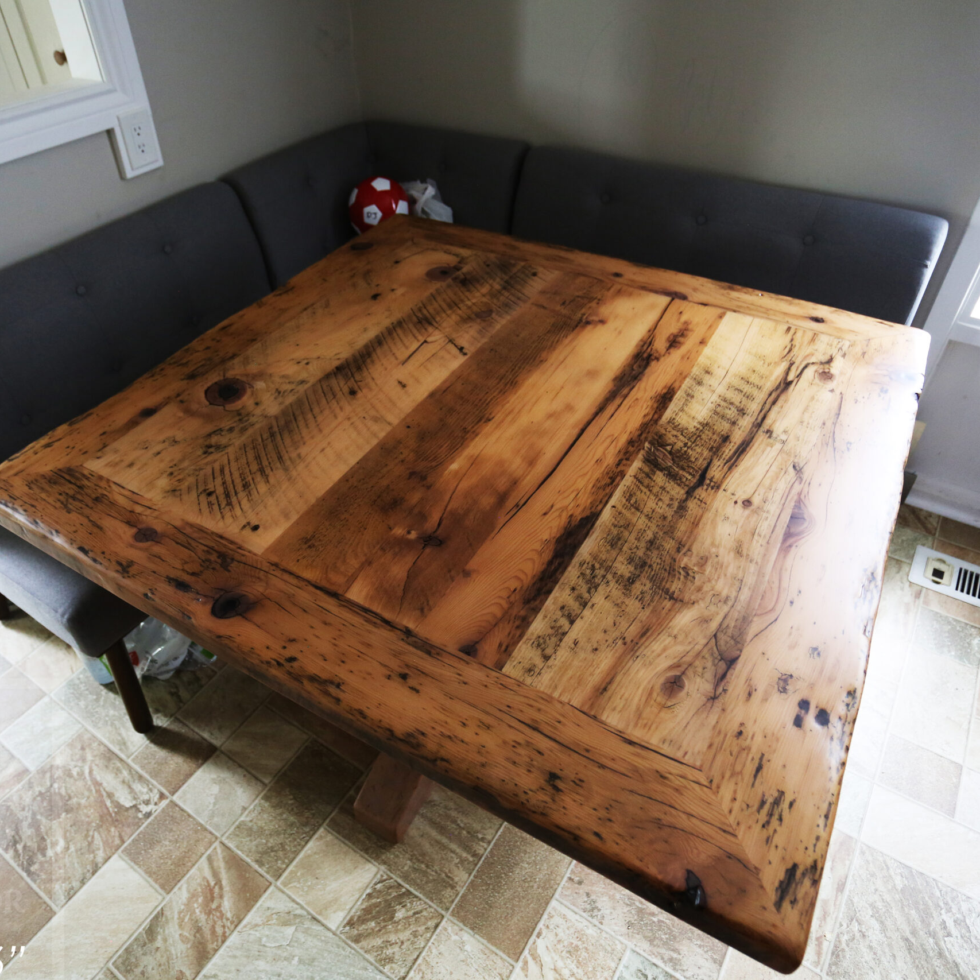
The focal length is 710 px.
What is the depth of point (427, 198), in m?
2.22
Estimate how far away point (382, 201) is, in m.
2.19
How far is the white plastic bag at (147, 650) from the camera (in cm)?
170.4
